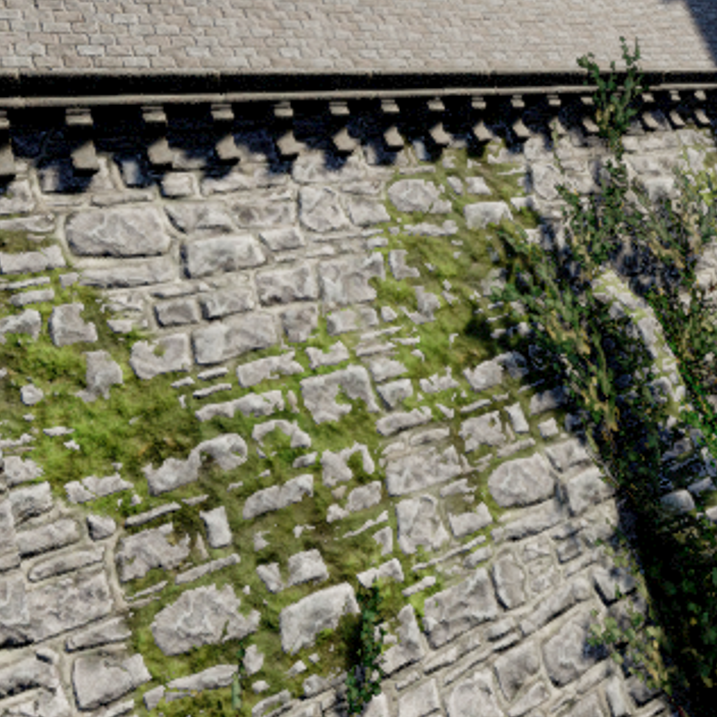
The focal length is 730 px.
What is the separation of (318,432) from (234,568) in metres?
2.00

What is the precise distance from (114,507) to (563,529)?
6.70 metres

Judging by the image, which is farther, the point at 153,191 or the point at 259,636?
the point at 153,191

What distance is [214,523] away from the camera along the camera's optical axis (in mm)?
9835

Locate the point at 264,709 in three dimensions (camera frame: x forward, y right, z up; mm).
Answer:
(9604, -1039, -4011)

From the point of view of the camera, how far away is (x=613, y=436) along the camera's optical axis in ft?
42.0

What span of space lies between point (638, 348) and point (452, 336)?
366 cm

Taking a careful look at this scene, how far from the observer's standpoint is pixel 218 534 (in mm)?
9829

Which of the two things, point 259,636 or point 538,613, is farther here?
point 538,613

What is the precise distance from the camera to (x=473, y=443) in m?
11.6

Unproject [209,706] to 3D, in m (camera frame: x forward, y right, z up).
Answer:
(9.37, -1.63, -3.86)

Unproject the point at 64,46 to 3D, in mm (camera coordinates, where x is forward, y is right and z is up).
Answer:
(9912, -4061, 4351)

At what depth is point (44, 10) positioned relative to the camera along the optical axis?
9.91m

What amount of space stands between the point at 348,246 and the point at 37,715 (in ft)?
22.6

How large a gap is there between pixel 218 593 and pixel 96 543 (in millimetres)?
1571

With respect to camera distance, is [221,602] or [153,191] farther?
[153,191]

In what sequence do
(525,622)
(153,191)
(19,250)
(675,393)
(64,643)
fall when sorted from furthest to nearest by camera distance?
(675,393), (525,622), (153,191), (19,250), (64,643)

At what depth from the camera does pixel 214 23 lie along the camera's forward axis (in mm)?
10962

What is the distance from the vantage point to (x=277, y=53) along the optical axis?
1131 centimetres

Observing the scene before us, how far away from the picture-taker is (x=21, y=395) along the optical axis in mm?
9280

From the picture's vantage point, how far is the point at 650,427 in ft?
41.2

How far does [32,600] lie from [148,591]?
120 cm

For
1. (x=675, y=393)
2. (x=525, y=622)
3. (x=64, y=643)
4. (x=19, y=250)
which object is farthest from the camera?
(x=675, y=393)
